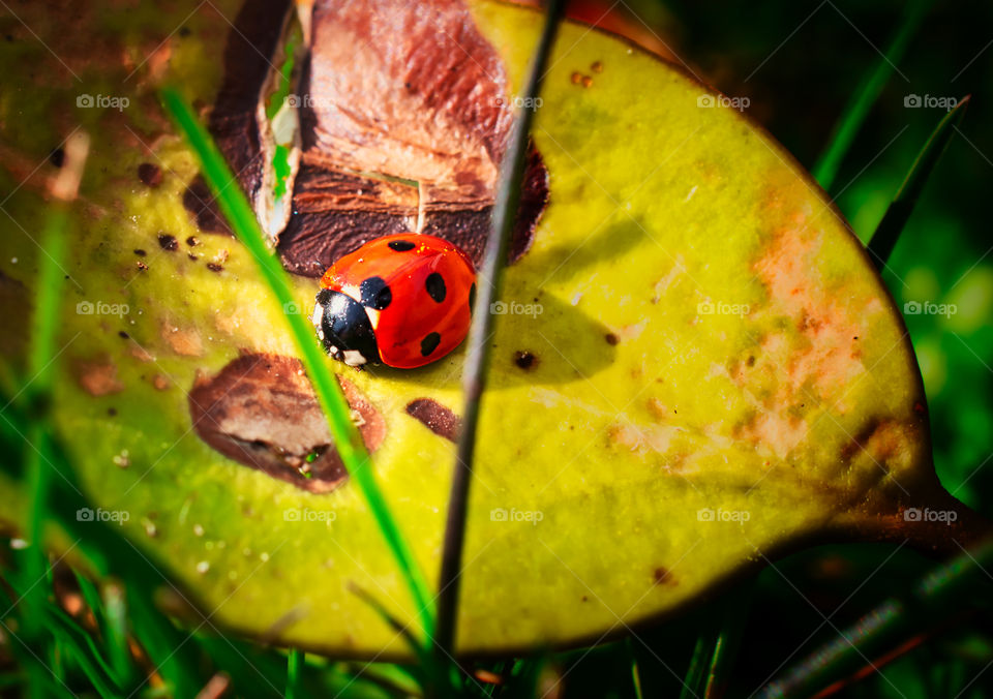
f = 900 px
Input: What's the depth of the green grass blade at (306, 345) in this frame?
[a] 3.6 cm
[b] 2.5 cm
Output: a
